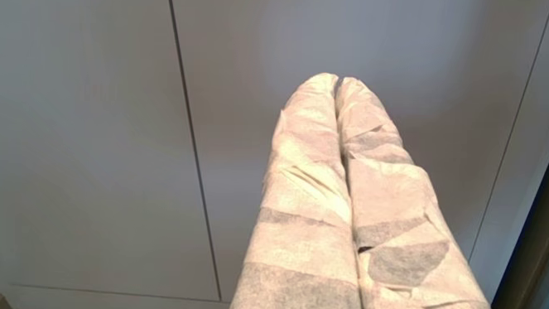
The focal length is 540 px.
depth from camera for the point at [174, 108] About 80.1 cm.
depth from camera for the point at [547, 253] About 85.4 cm.
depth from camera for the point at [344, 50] About 70.4 cm.
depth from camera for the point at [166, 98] About 78.9 cm.
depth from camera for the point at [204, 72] About 74.9 cm.
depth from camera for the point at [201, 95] About 77.8 cm.
